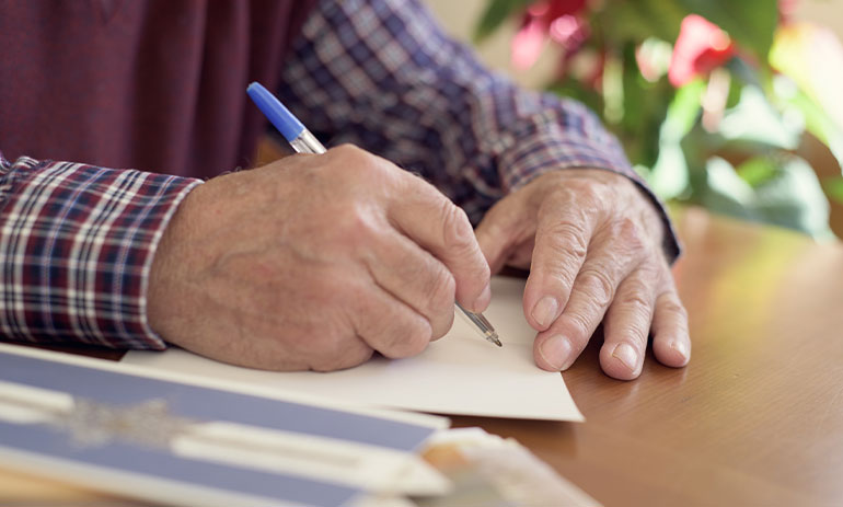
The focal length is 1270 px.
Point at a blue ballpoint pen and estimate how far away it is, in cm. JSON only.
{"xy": [314, 146], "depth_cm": 45.6}
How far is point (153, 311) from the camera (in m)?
0.41
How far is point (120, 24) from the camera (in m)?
0.58
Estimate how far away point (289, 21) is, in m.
0.67
